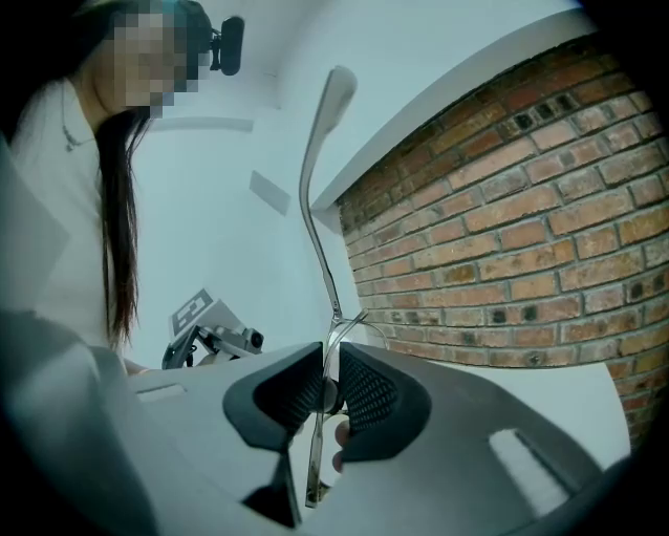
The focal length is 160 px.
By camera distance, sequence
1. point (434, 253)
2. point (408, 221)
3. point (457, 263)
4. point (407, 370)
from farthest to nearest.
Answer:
point (408, 221) → point (434, 253) → point (457, 263) → point (407, 370)

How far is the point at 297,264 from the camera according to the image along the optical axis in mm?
674

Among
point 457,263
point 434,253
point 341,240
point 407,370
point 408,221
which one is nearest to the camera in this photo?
point 407,370

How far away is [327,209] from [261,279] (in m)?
0.458

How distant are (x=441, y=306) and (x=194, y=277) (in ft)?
2.877

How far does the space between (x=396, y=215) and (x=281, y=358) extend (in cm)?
54.6

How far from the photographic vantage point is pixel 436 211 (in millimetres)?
395

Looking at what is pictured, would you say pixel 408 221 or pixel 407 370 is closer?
pixel 407 370

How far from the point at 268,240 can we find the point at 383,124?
58.5 centimetres

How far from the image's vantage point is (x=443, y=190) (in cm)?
36.9

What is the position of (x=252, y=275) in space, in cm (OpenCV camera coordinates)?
(-33.4, 3.0, 59.7)

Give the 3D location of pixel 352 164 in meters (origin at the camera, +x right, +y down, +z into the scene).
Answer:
(0.059, -0.336, 0.454)

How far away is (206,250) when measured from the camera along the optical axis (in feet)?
1.753

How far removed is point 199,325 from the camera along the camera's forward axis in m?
0.109

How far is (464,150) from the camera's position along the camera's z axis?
0.961ft

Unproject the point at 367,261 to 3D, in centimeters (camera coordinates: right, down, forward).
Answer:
(14.0, -2.7, 65.9)

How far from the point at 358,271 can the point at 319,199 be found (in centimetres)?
35.9

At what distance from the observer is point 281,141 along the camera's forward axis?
0.739 metres

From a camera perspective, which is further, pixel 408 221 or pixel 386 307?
pixel 386 307

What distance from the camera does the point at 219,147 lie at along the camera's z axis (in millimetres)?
603

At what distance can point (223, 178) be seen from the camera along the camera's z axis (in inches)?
23.62

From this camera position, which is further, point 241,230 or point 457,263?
point 241,230

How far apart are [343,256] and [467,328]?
57.0 cm
